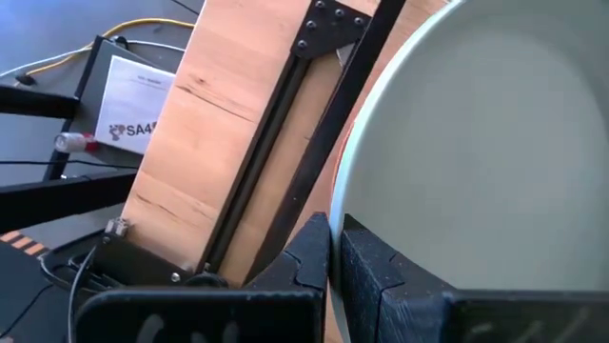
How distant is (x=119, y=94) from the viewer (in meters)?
1.040

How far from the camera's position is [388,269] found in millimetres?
66

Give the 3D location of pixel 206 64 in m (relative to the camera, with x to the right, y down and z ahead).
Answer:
(-0.108, -0.119, 0.332)

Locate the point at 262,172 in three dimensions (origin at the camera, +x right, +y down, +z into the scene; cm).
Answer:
(-4.8, -0.1, 33.6)

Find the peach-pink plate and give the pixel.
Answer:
[342, 175]

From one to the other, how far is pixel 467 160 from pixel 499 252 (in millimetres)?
50

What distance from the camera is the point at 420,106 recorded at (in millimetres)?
116

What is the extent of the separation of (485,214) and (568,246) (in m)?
0.055

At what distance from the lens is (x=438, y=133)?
12.3cm

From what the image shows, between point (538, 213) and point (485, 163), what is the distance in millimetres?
43

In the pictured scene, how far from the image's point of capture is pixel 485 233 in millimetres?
141

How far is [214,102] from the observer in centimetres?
33.5

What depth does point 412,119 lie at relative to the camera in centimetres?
11.6

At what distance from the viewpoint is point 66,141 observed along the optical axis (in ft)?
3.198

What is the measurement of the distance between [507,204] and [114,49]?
49.24 inches

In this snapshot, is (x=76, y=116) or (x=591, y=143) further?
(x=76, y=116)

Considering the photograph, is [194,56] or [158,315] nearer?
[158,315]

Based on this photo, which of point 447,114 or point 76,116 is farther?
point 76,116
